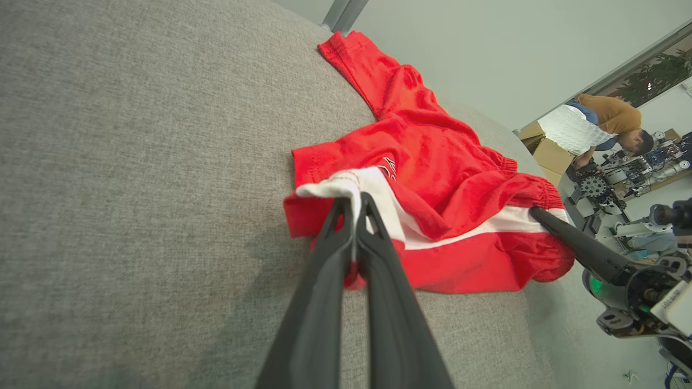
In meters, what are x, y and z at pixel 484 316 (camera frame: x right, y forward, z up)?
(0.107, 0.198, -0.100)

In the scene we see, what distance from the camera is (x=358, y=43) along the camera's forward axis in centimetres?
27.3

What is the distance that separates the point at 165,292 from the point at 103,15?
0.157 m

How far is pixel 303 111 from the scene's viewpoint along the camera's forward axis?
19.0 centimetres

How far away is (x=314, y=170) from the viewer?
164 millimetres

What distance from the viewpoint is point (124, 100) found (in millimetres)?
123

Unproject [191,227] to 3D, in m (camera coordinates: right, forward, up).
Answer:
(-0.068, 0.115, -0.018)

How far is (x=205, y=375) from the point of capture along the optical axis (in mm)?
96

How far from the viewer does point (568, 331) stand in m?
0.267

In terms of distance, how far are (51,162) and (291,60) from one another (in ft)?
0.543

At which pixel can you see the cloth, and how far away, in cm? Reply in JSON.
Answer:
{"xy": [432, 178], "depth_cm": 22.0}

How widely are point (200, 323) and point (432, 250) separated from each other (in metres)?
0.144

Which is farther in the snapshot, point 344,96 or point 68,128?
point 344,96

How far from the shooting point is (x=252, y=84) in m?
0.175

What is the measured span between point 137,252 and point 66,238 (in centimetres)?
2.3

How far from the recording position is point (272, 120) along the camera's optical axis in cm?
16.9

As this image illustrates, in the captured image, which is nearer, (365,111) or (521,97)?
(365,111)

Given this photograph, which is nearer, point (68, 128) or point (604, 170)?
point (68, 128)

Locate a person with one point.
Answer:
(603, 123)
